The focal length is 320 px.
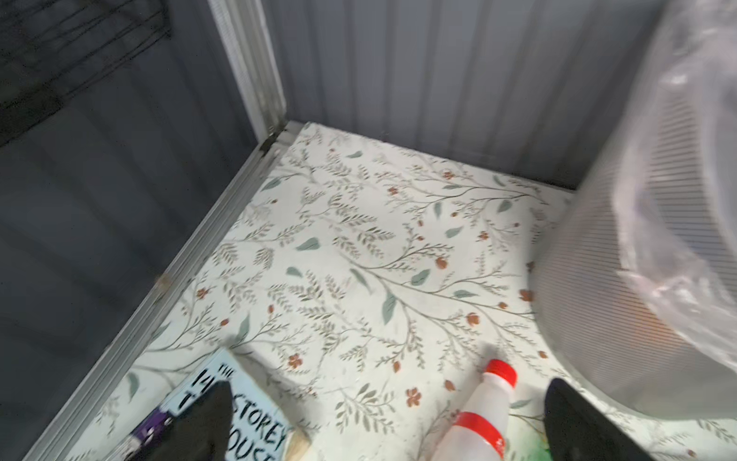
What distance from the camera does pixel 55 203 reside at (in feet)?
1.017

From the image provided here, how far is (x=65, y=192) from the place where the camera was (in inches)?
12.43

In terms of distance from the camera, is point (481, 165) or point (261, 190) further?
point (481, 165)

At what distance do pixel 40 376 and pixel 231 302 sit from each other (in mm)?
182

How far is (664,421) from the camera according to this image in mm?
307

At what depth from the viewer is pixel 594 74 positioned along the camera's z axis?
35.9 centimetres

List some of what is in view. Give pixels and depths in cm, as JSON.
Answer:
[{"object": "book", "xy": [260, 426], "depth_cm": 28.9}, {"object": "red-capped bottle", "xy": [473, 443], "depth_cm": 26.5}]

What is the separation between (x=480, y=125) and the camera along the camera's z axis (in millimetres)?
467

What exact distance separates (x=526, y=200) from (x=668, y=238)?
286 mm

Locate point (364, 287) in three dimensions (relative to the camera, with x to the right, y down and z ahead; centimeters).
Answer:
(-0.4, 6.4, 38.9)

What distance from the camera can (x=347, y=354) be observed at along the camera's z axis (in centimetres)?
34.9

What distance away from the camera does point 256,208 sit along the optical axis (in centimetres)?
45.4

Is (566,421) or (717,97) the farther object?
(717,97)

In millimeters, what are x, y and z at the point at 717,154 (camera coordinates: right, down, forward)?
(156, -32, 130)

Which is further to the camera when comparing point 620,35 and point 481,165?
point 481,165

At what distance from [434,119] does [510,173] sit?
15.6 cm

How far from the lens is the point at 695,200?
0.155 metres

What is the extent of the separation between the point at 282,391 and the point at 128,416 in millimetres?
143
